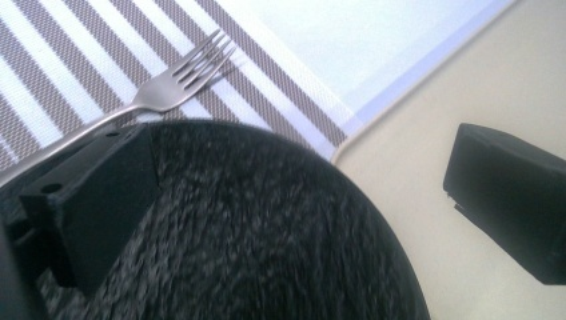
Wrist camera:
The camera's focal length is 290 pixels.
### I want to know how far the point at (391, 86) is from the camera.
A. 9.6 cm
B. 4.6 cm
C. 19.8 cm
C

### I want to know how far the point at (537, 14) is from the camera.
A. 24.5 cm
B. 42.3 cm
A

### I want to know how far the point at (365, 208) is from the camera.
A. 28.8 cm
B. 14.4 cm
B

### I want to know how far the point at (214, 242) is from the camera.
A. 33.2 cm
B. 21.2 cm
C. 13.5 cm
C

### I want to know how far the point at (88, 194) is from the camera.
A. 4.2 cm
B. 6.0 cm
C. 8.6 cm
B

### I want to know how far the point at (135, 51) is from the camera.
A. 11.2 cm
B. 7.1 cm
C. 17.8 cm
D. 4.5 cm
C

